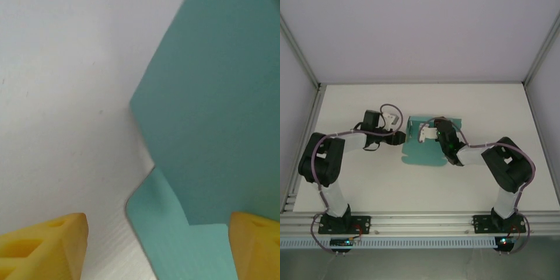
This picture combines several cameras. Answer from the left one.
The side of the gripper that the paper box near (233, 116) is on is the right.
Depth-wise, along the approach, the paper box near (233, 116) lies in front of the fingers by 0.3 inches.
